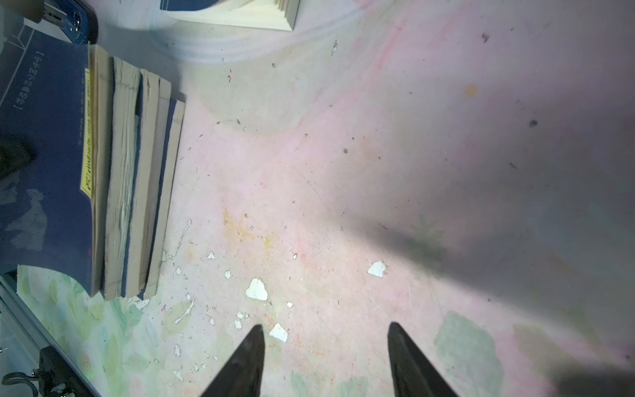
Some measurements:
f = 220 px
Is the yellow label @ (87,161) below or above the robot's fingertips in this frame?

The yellow label @ (87,161) appears above the robot's fingertips in the frame.

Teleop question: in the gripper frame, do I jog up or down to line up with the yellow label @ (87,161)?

Shift up.

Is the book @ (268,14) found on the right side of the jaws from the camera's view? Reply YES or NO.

NO

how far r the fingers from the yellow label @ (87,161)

Distance is 19.8 cm.

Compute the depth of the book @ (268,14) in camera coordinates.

About 15.1 cm.

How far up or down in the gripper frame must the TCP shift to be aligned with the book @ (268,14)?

I'd say 12.7 cm up.

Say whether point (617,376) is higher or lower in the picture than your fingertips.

In the picture, point (617,376) appears lower than the fingertips.

